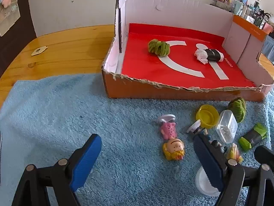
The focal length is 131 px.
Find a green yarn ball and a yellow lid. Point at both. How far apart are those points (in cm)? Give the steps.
Green yarn ball: pixel (159, 47), depth ≈ 21.9 cm
Yellow lid: pixel (207, 116), depth ≈ 15.4 cm
Difference in the image plane ≈ 12.6 cm
Depth difference = 21.9 - 15.4 = 6.5 cm
Straight-line distance = √(difference in the image plane² + depth difference²) = √(12.6² + 6.5²) = 14.2 cm
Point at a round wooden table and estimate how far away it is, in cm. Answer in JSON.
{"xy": [65, 47], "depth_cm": 25.4}
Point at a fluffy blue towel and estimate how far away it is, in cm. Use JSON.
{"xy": [115, 118], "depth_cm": 14.8}
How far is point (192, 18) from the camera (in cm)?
25.9
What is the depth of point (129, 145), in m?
0.13
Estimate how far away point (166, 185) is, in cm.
10.6
